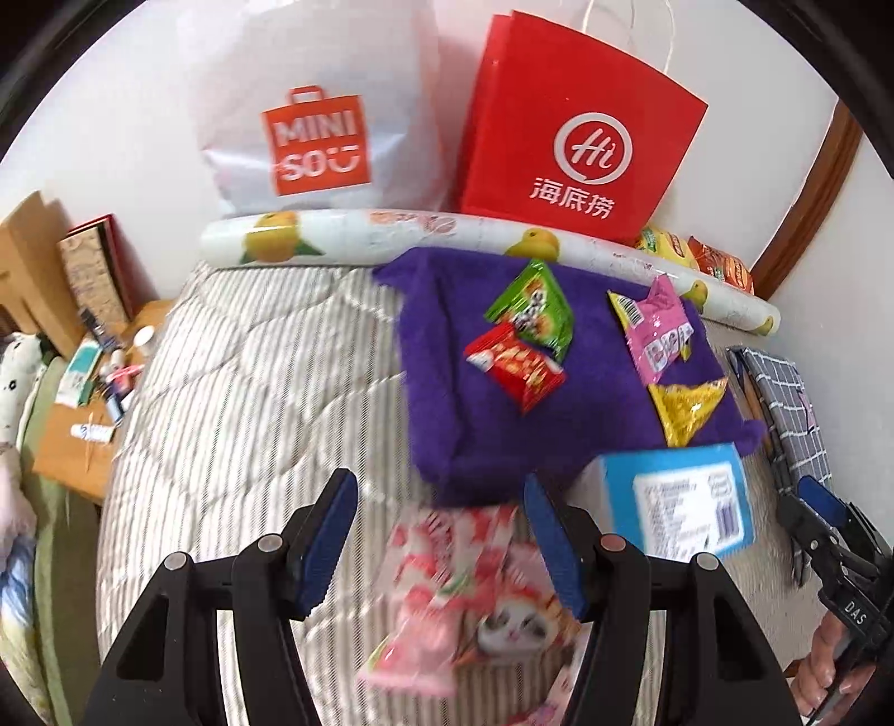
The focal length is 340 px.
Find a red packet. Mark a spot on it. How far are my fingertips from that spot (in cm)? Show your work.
Where the fingertips would meet: at (440, 476), depth ≈ 13.1 cm
Red packet: at (514, 366), depth ≈ 24.9 cm
Forward = object depth − fingertip depth = 24.9 − 13.1 = 11.8 cm
Right of the fingertips ≈ 5.4 cm
Down from the fingertips ≈ -5.0 cm
Distance = √(forward² + right² + down²) = √(11.8² + 5.4² + (-5.0)²) = 13.9 cm
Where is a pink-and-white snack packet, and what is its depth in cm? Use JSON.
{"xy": [447, 587], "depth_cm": 15.6}
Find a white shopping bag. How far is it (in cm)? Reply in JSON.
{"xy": [313, 123], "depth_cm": 20.6}
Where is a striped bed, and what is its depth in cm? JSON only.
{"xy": [241, 391], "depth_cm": 22.9}
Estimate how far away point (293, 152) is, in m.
0.226
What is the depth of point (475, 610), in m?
0.149
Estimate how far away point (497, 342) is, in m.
0.261
